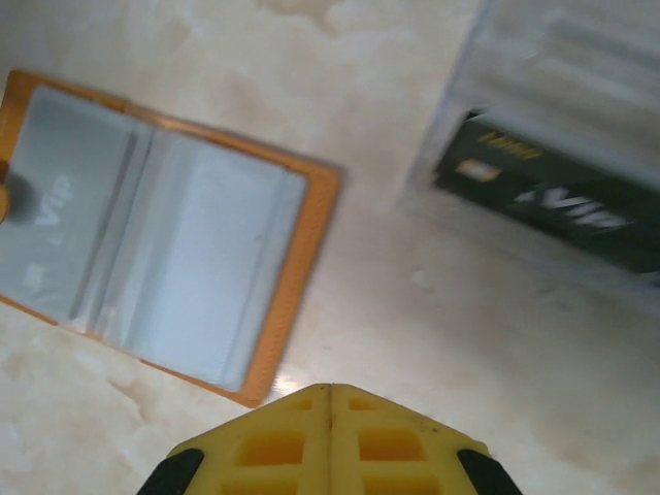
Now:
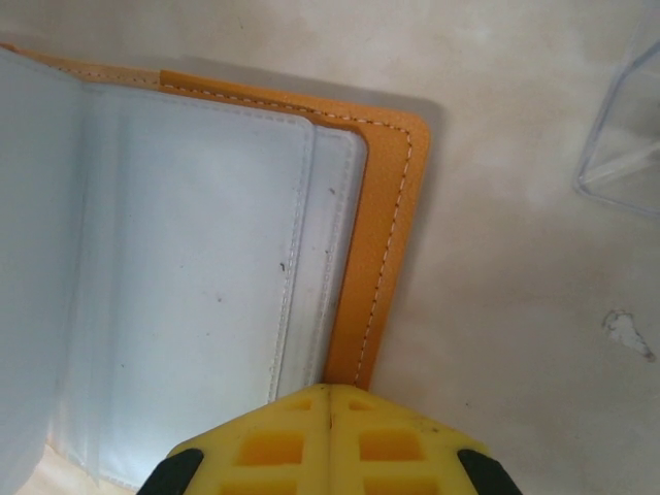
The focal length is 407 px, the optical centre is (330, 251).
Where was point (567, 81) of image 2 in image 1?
[395, 158]
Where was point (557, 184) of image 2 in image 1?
[390, 204]
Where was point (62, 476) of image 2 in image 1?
[93, 366]
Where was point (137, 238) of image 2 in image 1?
[176, 213]
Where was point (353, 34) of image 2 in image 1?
[300, 124]
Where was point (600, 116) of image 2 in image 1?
[409, 175]
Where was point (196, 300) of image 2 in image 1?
[204, 248]
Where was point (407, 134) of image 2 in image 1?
[321, 174]
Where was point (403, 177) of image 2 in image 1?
[318, 195]
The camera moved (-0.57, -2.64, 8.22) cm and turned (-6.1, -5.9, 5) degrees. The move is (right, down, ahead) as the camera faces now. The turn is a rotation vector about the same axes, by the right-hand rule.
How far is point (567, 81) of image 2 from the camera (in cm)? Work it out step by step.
In image 1: (395, 158)
Lens distortion: small
Corrected for the turn = (395, 158) rotated by (6.1, 5.9, -5) degrees = (431, 101)
Disparity in x = 431 - 567 = -136 px
Pixels from centre = 431 - 330 = 101 px
Depth = (focal length · move right - pixels from centre · move ahead) / disparity = (407 · (-0.57) - 101 · 8.22) / (-136) = (-231.99 - 830.22) / (-136) = -1062.21 / (-136) = 7.8 cm
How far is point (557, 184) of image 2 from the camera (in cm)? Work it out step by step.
In image 1: (390, 204)
Lens distortion: small
Corrected for the turn = (390, 204) rotated by (6.1, 5.9, -5) degrees = (429, 151)
Disparity in x = 429 - 557 = -128 px
Pixels from centre = 429 - 330 = 99 px
Depth = (focal length · move right - pixels from centre · move ahead) / disparity = (407 · (-0.57) - 99 · 8.22) / (-128) = (-231.99 - 813.78) / (-128) = -1045.77 / (-128) = 8.2 cm
